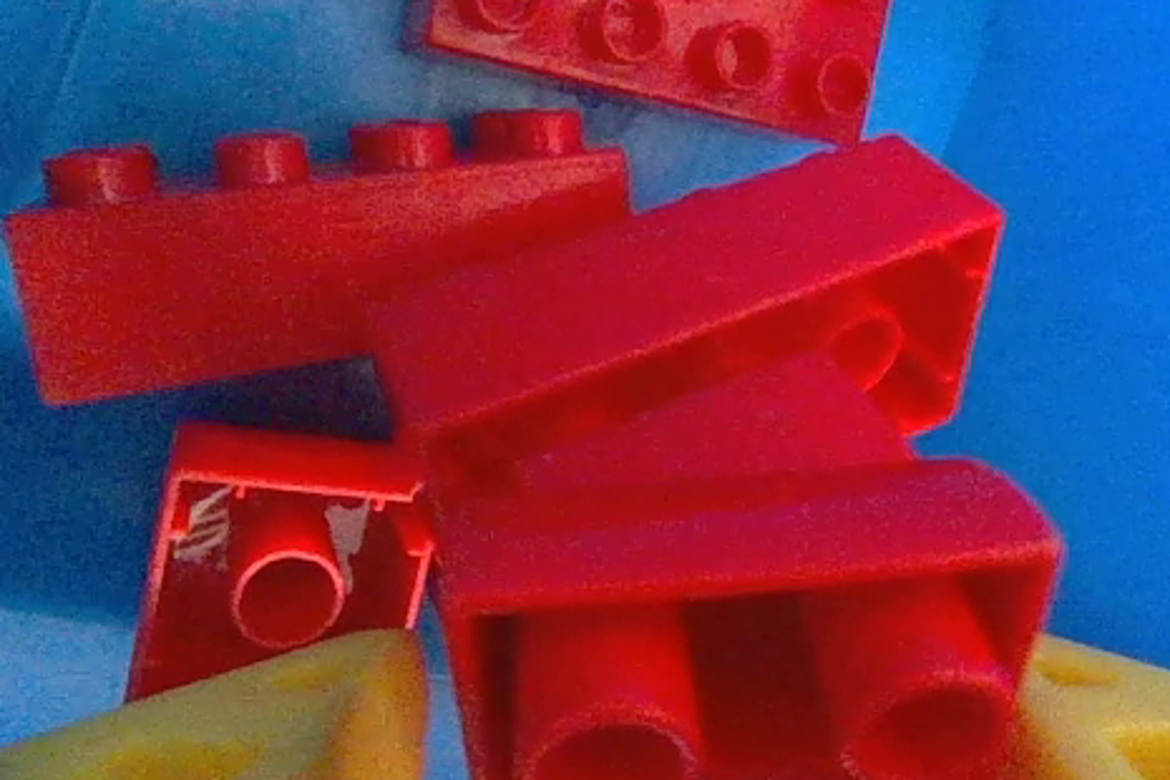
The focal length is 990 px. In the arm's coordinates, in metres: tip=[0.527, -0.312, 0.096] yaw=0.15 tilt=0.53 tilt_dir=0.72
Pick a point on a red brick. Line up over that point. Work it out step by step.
Red brick: pixel (730, 587)
Going straight down, the gripper lands at: (680, 682)
Offset right in the picture ≈ -0.010 m (measured parallel to the ground, though from here the point appears right of the landing spot)
Offset up in the picture ≈ 0.024 m
Picture right, in the arm's axes = (cos(yaw), sin(yaw)) = (cos(0.15), sin(0.15)) = (0.989, 0.149)
Picture up, in the arm's axes = (-sin(yaw), cos(yaw)) = (-0.149, 0.989)
Move = offset right × picture right + offset up × picture up = -0.010 × (0.989, 0.149) + 0.024 × (-0.149, 0.989) = (-0.013, 0.022) m
Goal = tip + move = (0.527, -0.312) + (-0.013, 0.022) = (0.514, -0.290) m
Distance to move = √((-0.013)² + 0.022²) = 0.026 m
Lined up before moving (within 0.02 m)? 0.026 ≥ 0.02, so no
